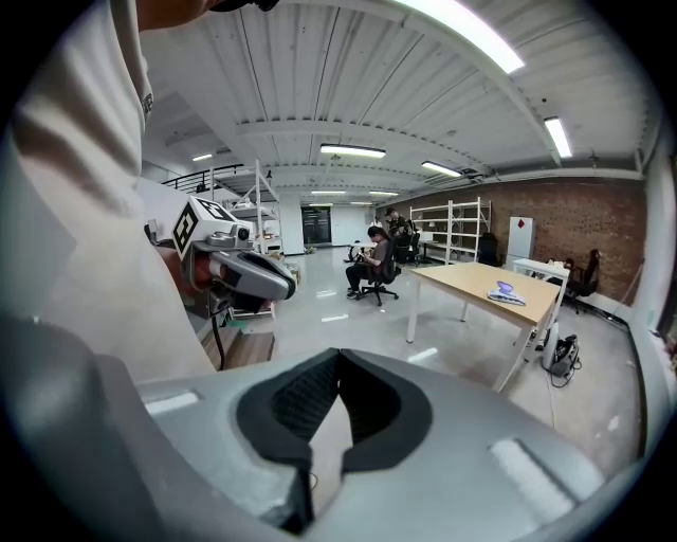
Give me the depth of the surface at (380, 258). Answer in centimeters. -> 229.8 centimeters
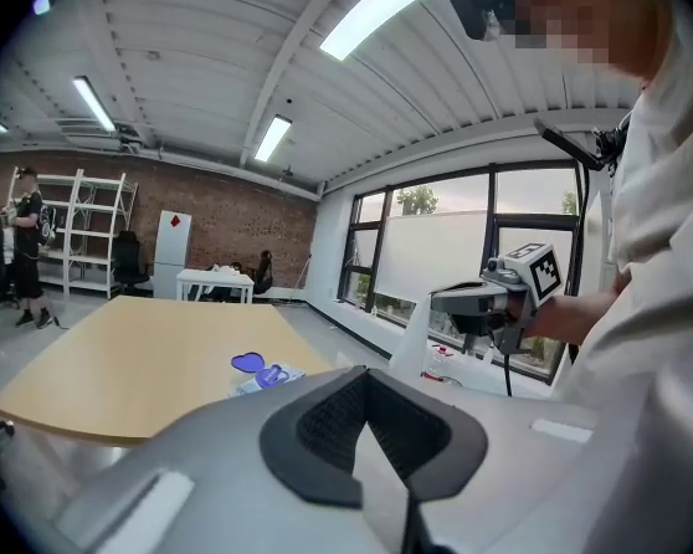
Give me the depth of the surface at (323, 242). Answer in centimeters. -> 423.8 centimeters
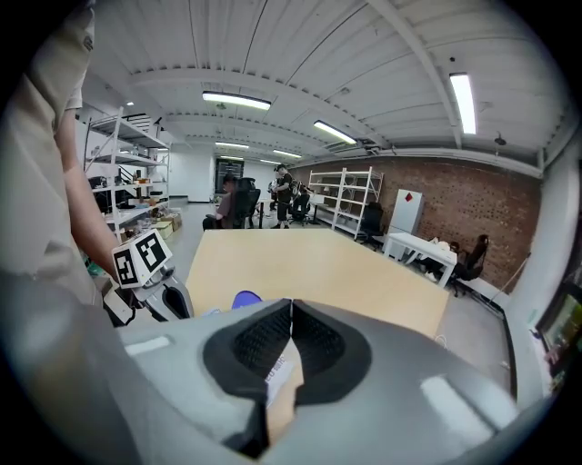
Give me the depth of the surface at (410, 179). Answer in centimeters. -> 275.0 centimeters
